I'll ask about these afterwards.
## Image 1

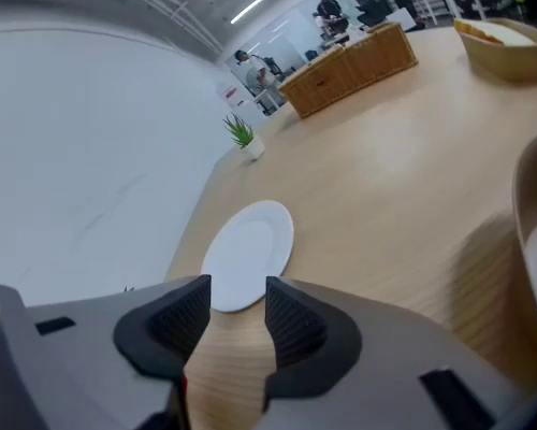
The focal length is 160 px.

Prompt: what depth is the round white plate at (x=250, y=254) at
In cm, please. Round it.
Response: About 20 centimetres from the camera.

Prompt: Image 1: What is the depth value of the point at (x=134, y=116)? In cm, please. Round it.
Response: Somewhere near 50 centimetres.

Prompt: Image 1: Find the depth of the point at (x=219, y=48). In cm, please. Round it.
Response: Close to 302 centimetres.

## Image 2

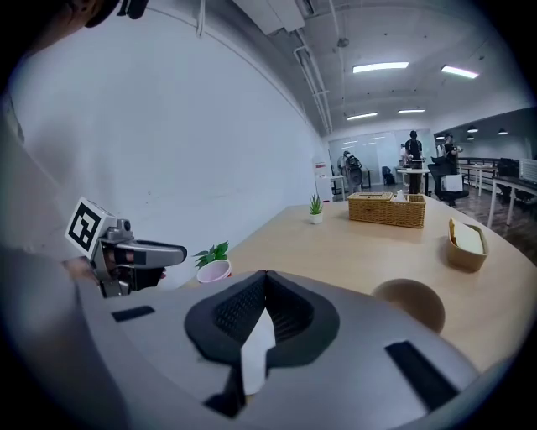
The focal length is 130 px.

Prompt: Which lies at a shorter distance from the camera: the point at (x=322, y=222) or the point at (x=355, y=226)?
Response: That's the point at (x=355, y=226).

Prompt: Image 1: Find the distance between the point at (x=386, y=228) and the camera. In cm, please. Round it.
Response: The depth is 12 centimetres.

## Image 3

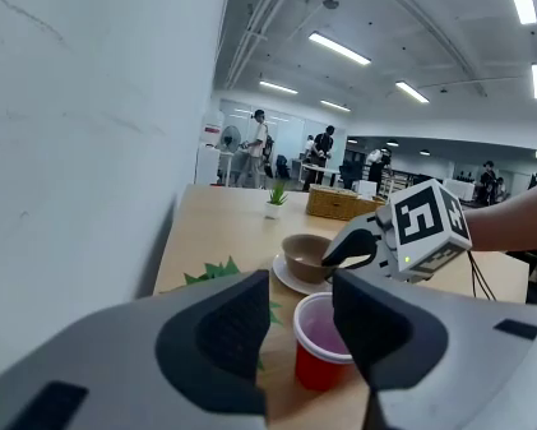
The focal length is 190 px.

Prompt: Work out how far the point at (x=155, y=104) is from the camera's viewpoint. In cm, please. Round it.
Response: 34 centimetres.

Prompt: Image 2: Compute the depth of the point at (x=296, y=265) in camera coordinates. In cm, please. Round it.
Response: The camera is 32 centimetres from the point at (x=296, y=265).

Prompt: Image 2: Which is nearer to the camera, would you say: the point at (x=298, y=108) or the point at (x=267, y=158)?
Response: The point at (x=267, y=158) is nearer.

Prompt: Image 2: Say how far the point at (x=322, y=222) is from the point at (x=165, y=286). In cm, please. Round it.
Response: It comes to 66 centimetres.

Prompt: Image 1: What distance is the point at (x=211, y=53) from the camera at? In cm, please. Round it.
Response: Its depth is about 304 centimetres.

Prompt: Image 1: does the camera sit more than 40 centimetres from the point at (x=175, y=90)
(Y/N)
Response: Y

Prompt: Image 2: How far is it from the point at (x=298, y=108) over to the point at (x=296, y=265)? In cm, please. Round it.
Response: Looks like 284 centimetres.

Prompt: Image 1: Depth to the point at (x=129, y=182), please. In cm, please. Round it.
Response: 39 centimetres, roughly.

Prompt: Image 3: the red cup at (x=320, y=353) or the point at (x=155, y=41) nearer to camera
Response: the red cup at (x=320, y=353)

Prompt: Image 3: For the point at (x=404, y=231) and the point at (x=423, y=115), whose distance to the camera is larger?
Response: The point at (x=423, y=115) is deeper.

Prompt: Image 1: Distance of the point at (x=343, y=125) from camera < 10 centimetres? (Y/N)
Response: N

